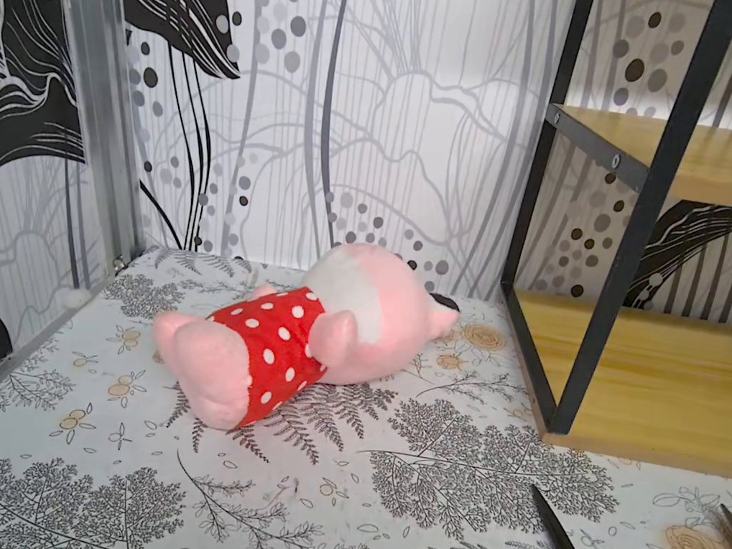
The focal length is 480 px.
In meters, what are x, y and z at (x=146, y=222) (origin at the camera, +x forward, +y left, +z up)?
(0.515, 0.238, 0.051)

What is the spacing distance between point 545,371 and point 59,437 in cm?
34.5

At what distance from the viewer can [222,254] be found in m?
0.520

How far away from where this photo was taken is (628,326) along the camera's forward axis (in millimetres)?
484

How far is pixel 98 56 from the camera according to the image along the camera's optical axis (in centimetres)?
43.2

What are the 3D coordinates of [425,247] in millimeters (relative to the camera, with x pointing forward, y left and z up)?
(501, -59, 24)

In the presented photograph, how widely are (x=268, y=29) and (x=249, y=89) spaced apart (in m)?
0.051

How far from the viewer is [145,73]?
1.507ft

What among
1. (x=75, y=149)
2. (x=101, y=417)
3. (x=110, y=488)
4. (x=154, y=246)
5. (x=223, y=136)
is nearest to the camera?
(x=110, y=488)

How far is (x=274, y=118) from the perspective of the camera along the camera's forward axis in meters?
0.465

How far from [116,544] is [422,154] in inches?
14.81

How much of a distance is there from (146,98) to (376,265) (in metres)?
0.299

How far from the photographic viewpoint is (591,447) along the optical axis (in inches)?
13.19

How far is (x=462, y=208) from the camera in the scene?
0.483 m

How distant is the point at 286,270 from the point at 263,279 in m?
0.028

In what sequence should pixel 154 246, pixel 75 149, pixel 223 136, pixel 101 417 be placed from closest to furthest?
1. pixel 101 417
2. pixel 75 149
3. pixel 223 136
4. pixel 154 246

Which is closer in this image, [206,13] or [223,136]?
[206,13]

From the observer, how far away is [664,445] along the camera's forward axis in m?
0.341

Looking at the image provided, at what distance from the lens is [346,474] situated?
28.5 centimetres

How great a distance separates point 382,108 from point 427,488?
31.1 centimetres

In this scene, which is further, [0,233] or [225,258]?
[225,258]

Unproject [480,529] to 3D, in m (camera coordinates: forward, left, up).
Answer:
(0.271, -0.064, -0.136)

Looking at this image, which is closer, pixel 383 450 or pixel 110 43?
pixel 383 450
